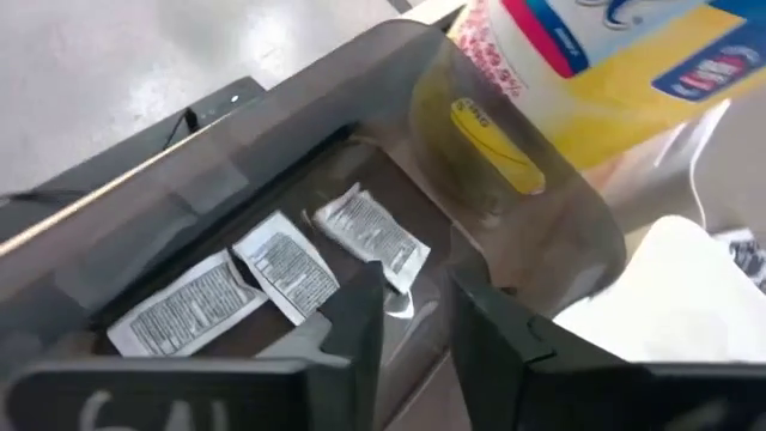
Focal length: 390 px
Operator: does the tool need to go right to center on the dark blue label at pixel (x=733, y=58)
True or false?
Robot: True.
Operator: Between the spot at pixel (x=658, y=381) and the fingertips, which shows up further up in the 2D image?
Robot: The fingertips are further up in the 2D image.
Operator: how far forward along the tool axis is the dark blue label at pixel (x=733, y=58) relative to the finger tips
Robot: Still 1.0 in.
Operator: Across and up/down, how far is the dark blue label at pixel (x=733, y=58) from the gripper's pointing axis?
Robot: It's 3.6 in to the right and 2.4 in up.
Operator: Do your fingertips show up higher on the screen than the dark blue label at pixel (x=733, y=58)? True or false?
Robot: False.
